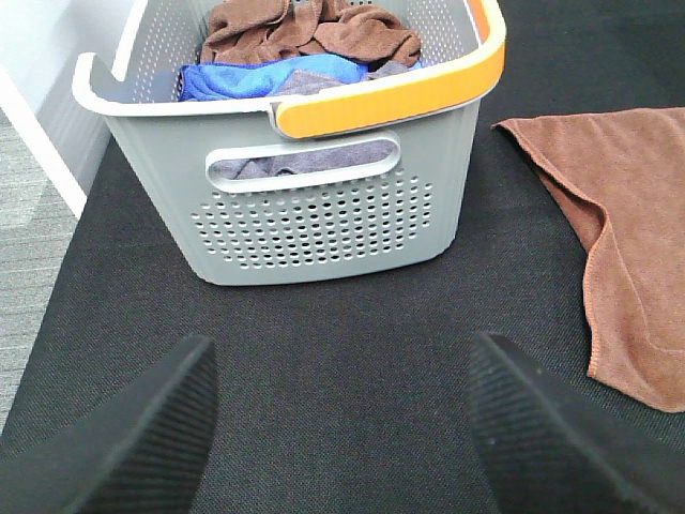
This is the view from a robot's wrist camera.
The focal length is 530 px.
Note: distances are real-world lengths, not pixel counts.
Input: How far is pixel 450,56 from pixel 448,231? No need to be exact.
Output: From pixel 450,56 to pixel 448,231 it is 6 in.
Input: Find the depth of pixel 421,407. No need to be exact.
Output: The distance from the camera to pixel 421,407 is 14 in.
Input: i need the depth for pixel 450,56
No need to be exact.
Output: Along the camera's viewing axis, pixel 450,56 is 18 in out.
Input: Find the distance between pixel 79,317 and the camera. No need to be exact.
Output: The distance between the camera and pixel 79,317 comes out to 17 in.
